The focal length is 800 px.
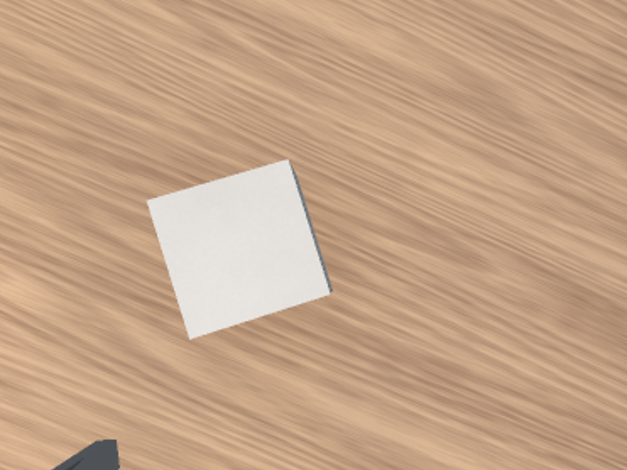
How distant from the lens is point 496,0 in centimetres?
26.5

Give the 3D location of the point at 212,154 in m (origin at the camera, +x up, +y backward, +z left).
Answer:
(0.026, -0.267, 0.032)

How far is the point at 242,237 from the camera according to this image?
226 millimetres

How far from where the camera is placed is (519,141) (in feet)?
0.861

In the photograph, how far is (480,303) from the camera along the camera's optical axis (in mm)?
261

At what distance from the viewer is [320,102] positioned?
0.872ft

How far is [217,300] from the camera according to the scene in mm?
225

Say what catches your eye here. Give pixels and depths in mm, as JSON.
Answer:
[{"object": "cube", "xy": [239, 247], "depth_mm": 225}]

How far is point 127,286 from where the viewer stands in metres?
0.266

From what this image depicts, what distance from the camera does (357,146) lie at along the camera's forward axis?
10.42 inches
